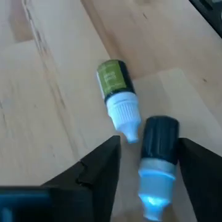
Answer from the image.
Query: How far are the gripper fingertips from the dark-capped bottle at <158, 161>?
Result: Distance is 0.015 meters.
